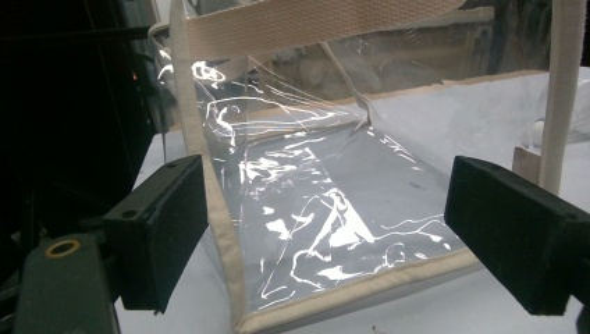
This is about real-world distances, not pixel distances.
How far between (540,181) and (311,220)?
5.88 inches

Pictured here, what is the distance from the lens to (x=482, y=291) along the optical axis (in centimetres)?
16.5

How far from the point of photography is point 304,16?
0.468 ft

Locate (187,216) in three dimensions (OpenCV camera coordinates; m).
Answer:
(-0.031, 0.014, 0.086)

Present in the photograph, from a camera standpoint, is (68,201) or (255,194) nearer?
(255,194)

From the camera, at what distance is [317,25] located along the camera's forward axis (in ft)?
0.47

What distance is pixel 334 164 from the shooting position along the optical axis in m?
0.31

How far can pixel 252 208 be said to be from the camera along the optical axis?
253 mm

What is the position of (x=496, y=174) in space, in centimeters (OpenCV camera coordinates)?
(5.6, 0.2, 8.4)

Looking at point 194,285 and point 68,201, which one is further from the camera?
point 68,201

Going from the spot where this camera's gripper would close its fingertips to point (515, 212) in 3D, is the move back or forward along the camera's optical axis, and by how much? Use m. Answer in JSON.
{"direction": "back", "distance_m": 0.035}

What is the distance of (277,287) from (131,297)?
4.89 inches

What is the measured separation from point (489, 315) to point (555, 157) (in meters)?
0.10

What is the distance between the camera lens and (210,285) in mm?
195

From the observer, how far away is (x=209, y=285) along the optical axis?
0.641 feet

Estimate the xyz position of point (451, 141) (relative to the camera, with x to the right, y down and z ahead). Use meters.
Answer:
(0.180, -0.030, 0.347)

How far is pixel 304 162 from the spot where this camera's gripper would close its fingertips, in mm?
208

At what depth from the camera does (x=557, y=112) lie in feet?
0.54

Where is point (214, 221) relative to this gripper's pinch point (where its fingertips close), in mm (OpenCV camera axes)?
(-51, 26, 43)

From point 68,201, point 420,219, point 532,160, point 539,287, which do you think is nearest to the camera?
point 539,287

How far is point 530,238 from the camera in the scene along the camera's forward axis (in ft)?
0.24

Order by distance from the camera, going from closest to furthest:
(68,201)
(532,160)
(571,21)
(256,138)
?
(571,21), (532,160), (256,138), (68,201)

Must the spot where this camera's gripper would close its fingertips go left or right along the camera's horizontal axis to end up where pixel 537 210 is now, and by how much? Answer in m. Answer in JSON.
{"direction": "right", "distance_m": 0.047}

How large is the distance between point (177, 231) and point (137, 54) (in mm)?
1531

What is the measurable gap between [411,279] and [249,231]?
117mm

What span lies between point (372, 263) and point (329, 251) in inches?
1.16
